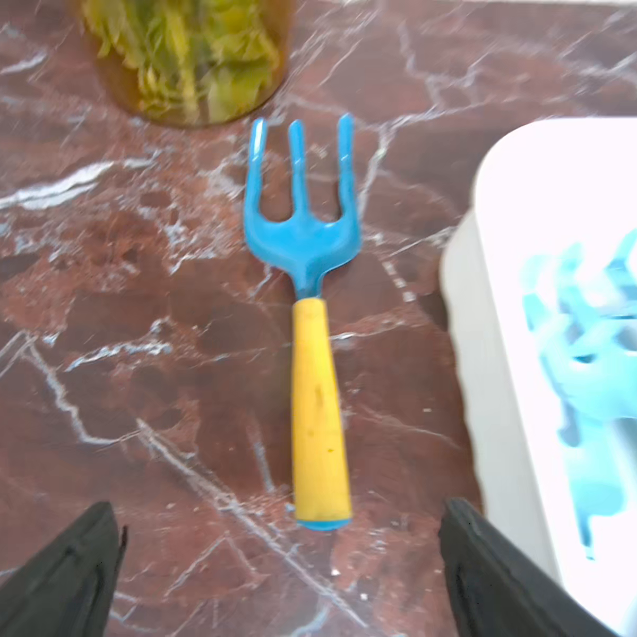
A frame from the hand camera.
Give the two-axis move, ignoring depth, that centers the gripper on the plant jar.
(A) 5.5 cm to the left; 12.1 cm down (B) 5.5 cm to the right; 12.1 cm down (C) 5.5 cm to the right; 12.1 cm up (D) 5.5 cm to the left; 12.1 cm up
(D) 5.5 cm to the left; 12.1 cm up
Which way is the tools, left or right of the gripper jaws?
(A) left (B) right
(B) right
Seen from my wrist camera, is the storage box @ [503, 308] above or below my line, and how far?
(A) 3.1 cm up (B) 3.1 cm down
(A) 3.1 cm up
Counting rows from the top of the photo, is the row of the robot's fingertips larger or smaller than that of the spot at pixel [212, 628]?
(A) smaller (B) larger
(A) smaller
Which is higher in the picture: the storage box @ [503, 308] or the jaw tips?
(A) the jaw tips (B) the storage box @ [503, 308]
(B) the storage box @ [503, 308]
